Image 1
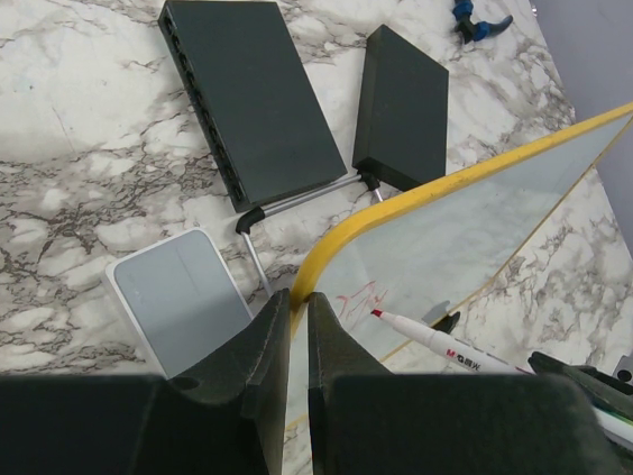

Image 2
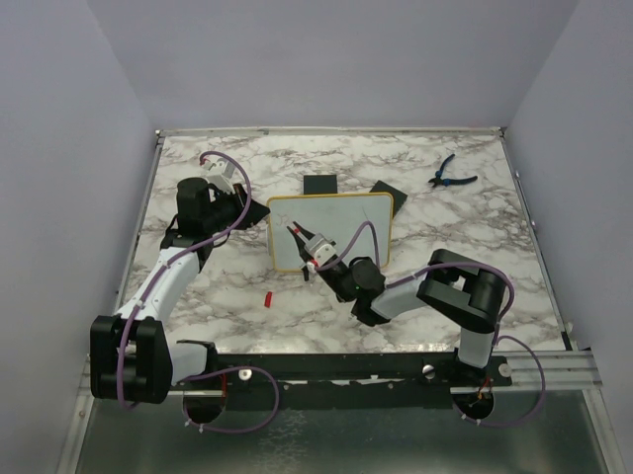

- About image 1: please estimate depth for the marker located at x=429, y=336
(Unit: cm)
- 19 cm.
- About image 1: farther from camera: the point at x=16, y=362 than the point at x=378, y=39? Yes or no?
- No.
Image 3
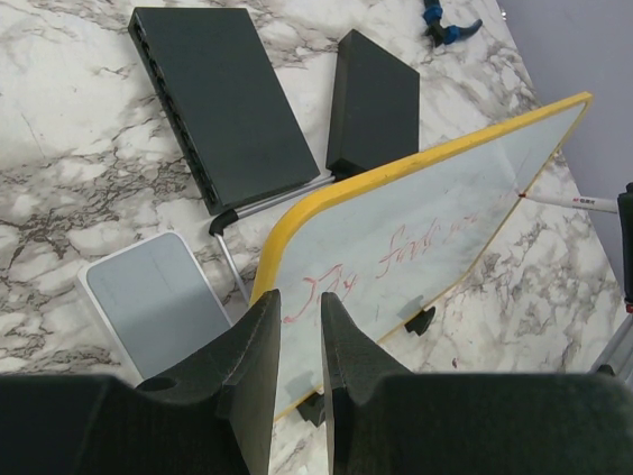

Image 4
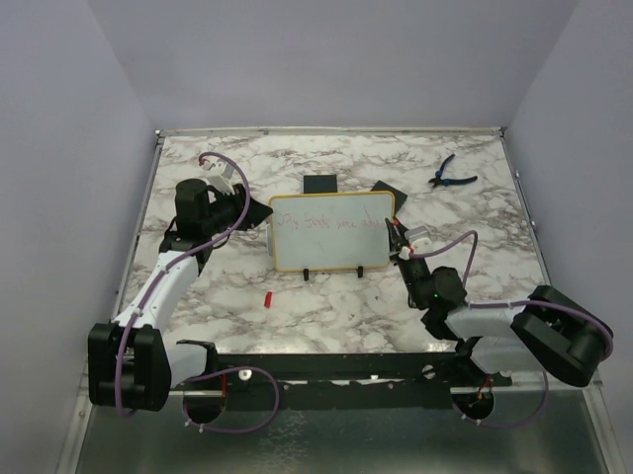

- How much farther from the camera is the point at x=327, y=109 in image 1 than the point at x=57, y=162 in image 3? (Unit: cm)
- 13 cm.
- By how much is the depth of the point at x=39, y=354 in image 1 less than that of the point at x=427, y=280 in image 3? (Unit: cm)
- 9 cm.
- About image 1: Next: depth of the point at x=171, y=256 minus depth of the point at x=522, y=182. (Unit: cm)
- 5 cm.
